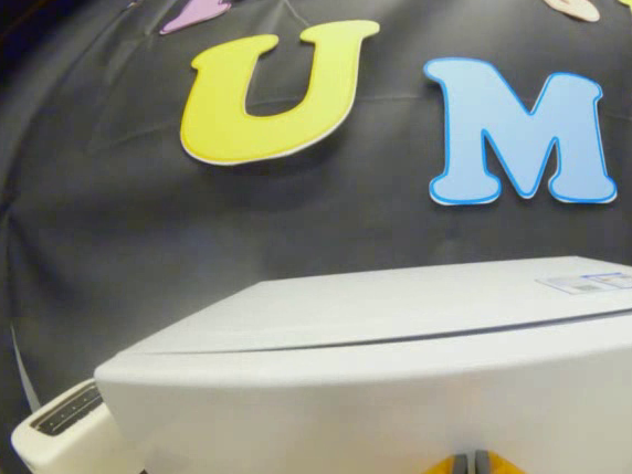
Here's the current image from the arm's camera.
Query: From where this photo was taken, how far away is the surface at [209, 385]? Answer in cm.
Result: 13.7
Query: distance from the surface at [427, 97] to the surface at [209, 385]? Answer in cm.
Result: 55.0
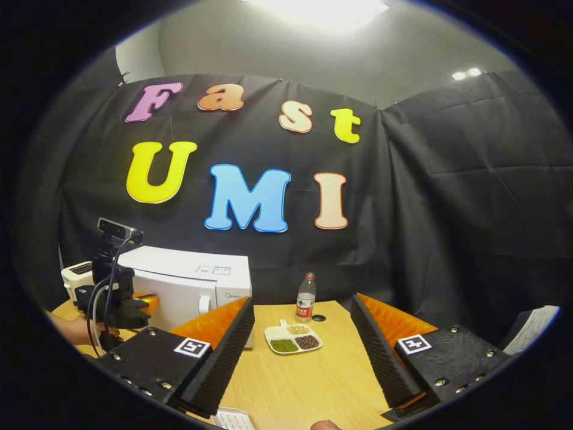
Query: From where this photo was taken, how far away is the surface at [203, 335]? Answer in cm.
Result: 8.3
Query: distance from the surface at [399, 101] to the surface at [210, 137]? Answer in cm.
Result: 113.4
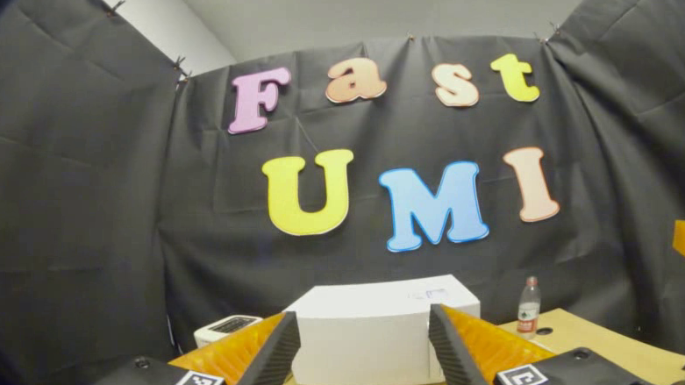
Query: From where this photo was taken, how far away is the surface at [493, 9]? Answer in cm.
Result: 176.6
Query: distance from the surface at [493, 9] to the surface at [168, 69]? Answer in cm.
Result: 267.7
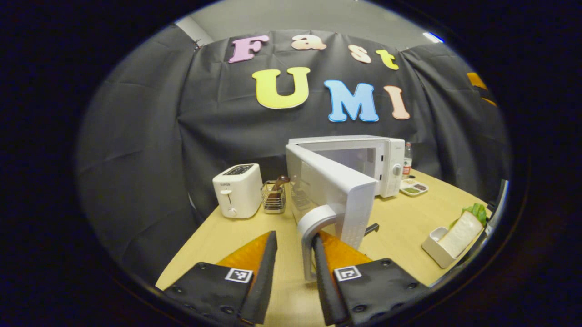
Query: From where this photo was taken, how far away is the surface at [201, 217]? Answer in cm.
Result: 80.2
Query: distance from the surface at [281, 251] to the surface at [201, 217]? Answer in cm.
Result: 78.7
